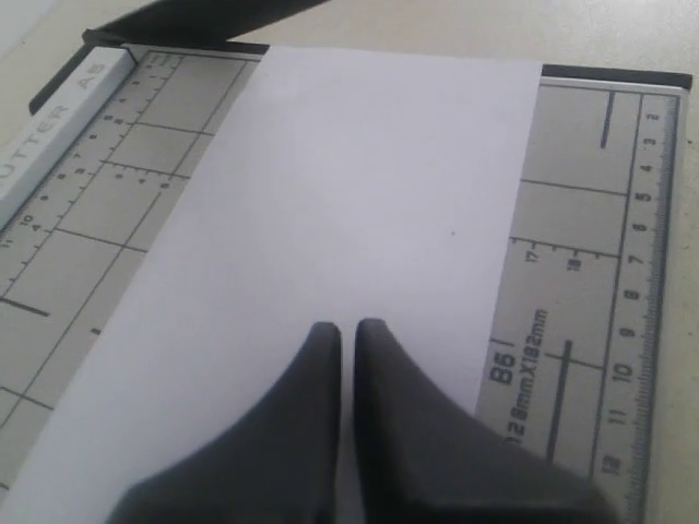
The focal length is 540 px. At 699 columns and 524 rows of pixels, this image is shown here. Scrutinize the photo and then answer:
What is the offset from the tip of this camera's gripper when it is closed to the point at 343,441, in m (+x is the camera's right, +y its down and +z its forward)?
(-0.003, 0.014, 0.001)

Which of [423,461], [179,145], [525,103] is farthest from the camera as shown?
[179,145]

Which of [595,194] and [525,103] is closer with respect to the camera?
[595,194]

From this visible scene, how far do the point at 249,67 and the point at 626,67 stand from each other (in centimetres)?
15.3

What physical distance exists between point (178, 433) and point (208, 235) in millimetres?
61

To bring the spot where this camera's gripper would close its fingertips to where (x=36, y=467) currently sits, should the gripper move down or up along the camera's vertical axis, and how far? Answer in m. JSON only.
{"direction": "down", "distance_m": 0.025}

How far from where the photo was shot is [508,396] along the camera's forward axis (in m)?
0.120

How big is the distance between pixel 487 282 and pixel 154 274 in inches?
3.85

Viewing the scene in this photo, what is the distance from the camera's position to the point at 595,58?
0.228m

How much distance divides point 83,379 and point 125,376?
0.041 ft

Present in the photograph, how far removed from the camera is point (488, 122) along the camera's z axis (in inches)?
6.66

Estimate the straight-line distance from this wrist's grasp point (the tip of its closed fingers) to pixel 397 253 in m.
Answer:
0.042

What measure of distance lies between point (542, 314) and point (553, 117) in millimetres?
68

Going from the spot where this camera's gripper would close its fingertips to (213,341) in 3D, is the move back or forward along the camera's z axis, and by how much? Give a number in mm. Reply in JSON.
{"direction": "forward", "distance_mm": 26}

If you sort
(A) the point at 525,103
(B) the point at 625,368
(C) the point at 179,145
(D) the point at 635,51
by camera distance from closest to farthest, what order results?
(B) the point at 625,368, (A) the point at 525,103, (C) the point at 179,145, (D) the point at 635,51

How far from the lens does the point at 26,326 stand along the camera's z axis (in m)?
0.163

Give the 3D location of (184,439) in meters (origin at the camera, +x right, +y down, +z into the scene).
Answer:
(-0.039, 0.049, 0.131)

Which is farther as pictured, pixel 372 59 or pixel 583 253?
pixel 372 59

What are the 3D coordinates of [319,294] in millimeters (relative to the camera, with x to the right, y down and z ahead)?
(-8, 15, 147)

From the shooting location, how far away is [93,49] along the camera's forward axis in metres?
0.229

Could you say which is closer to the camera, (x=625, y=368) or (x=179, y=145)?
(x=625, y=368)

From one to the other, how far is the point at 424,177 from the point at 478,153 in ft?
0.059

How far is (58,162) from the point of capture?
8.03 inches

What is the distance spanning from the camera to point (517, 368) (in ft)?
0.404

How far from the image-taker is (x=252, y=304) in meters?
0.150

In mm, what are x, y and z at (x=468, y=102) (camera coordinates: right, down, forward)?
(40, -45, 176)

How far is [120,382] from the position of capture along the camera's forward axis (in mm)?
144
